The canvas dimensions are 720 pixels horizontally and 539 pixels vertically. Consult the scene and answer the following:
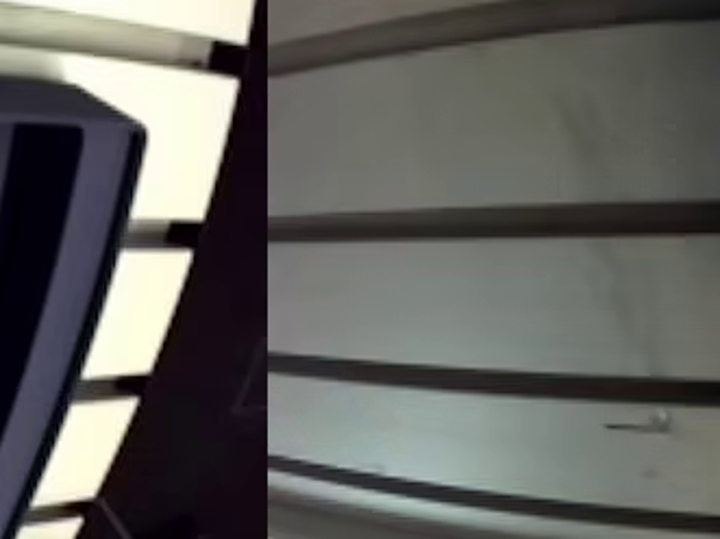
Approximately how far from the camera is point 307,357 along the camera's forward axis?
0.239m

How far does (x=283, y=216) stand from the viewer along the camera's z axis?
228 mm

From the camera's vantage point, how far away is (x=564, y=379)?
0.685ft

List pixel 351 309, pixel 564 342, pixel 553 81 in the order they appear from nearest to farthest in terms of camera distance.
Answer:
pixel 553 81 → pixel 564 342 → pixel 351 309

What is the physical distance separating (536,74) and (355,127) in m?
0.049

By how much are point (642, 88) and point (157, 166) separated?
0.395ft

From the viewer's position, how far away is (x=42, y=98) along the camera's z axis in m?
0.187

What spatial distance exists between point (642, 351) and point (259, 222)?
105 mm

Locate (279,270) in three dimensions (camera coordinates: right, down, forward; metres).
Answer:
(-0.022, 0.000, 0.231)

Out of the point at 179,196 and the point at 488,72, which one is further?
the point at 179,196

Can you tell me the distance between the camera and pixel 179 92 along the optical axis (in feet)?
0.669

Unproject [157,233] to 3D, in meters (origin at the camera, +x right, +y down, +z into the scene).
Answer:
(-0.054, -0.009, 0.217)

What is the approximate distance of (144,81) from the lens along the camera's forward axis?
19.9 centimetres

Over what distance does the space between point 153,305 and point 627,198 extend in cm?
12.8

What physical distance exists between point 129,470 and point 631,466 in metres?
0.145

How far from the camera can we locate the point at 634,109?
0.181m

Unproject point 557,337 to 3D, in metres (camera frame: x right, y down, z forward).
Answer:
(0.050, 0.018, 0.207)

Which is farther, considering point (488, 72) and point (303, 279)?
point (303, 279)

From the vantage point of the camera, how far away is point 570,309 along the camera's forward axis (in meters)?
0.203

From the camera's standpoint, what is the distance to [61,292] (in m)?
0.210

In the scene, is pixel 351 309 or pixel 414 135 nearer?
pixel 414 135

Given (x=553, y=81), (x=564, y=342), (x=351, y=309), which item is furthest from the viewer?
(x=351, y=309)
